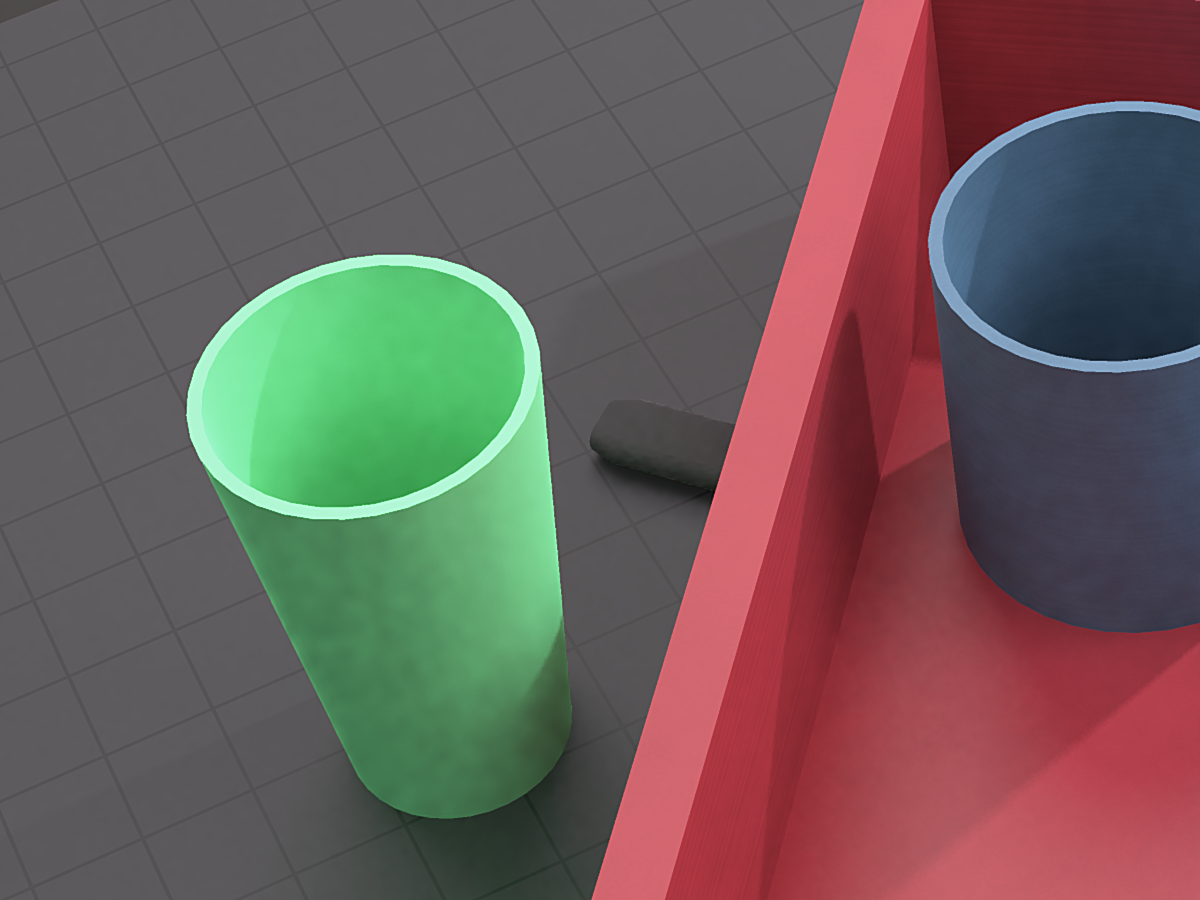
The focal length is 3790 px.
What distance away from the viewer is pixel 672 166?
955 mm

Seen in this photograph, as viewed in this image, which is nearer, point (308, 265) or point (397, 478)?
point (397, 478)

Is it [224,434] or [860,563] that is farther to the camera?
[860,563]

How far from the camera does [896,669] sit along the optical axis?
83.3 centimetres

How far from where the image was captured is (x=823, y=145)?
0.843 metres

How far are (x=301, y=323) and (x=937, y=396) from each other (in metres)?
0.172

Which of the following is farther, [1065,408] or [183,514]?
[183,514]

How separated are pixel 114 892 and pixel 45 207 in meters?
0.222

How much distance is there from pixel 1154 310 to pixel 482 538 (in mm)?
191

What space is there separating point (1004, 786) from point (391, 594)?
144 millimetres

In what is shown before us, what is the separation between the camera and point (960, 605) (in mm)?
843

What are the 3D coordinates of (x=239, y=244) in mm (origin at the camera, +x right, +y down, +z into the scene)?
(-91, -52, 959)

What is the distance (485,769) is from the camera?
815mm

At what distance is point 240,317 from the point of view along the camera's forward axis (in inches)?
30.66

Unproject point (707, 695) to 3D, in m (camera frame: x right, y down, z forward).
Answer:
(0.021, 0.048, 0.744)

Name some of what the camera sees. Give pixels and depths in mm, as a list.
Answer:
- plug [663,441]: 882 mm

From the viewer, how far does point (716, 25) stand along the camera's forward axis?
3.240ft

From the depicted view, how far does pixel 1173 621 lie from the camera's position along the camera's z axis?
0.828 m
